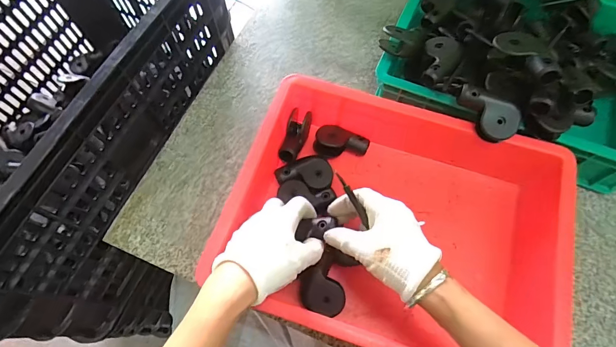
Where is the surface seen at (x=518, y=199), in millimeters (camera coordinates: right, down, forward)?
(266, 33, 456)

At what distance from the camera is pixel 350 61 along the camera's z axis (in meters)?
0.552

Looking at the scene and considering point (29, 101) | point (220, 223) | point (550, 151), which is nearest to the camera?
point (220, 223)

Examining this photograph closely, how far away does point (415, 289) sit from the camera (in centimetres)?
29.9

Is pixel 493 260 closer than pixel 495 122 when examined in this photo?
No

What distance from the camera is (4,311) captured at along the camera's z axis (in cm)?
36.7

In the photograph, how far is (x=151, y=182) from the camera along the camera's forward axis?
1.547 ft

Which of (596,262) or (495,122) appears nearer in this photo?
(495,122)

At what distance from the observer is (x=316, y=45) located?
56.4cm

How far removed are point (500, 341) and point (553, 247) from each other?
142 mm

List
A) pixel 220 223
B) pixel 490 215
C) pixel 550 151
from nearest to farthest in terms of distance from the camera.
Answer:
1. pixel 220 223
2. pixel 550 151
3. pixel 490 215

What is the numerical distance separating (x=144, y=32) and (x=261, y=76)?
0.182 m

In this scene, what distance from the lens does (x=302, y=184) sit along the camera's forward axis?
1.466ft

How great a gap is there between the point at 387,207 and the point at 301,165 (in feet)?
0.476

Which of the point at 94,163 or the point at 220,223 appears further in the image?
the point at 94,163

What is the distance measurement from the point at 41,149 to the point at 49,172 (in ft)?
0.090

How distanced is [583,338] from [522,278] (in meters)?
0.097

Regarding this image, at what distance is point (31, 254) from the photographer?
37.2 centimetres

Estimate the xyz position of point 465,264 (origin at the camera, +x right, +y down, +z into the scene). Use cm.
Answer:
(19.0, 11.0, 43.6)

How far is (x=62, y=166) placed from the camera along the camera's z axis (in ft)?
1.201

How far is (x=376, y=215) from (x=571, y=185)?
0.703ft

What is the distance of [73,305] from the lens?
0.470 metres

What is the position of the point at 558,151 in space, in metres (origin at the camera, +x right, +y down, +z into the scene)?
(0.279, -0.025, 0.401)
